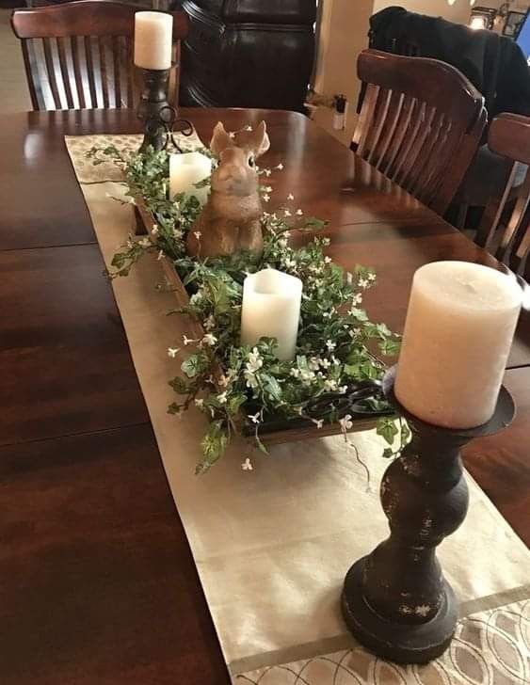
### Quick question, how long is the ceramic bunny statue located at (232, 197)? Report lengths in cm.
19.4cm.

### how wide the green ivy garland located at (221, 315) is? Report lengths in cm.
32.3cm.

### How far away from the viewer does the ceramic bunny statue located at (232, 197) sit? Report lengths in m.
1.728m.

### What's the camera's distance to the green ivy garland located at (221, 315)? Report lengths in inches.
63.7in.

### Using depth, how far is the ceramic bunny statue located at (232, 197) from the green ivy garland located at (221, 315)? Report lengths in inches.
8.4in.

